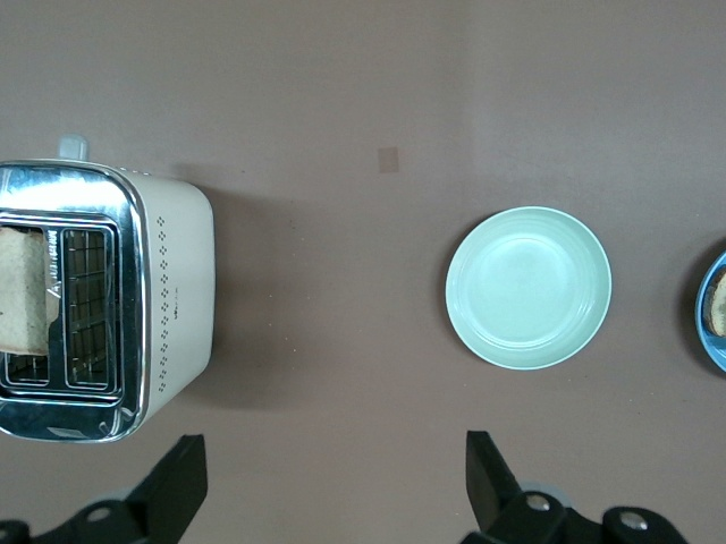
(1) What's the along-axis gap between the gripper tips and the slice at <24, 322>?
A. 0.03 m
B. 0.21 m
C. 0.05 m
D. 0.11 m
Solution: B. 0.21 m
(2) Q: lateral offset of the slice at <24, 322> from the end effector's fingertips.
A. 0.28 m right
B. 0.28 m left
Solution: B. 0.28 m left
